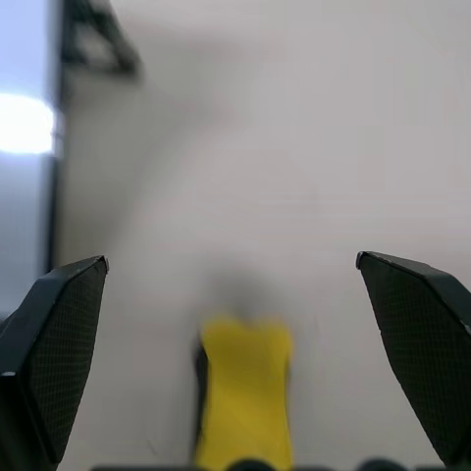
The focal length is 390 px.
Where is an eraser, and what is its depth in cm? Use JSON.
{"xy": [243, 393], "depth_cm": 15.0}
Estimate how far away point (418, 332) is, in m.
0.08
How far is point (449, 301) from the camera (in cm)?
7.0
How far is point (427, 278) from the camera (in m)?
0.08
